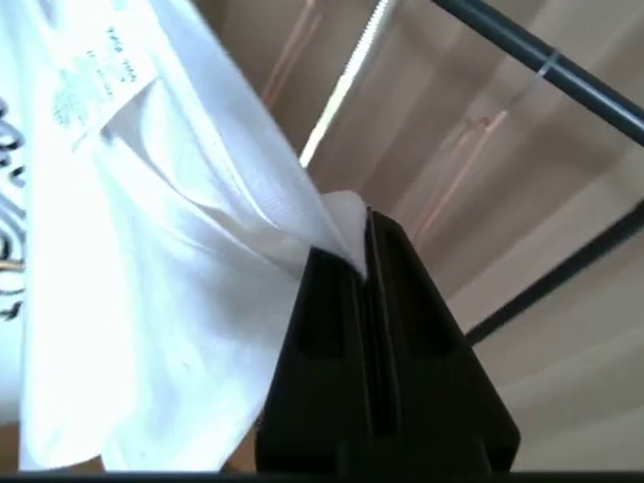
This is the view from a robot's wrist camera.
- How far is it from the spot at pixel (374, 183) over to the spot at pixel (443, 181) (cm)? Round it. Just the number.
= 15
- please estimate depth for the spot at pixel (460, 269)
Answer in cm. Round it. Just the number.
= 86
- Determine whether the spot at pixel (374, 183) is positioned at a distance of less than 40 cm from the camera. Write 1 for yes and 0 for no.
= 0
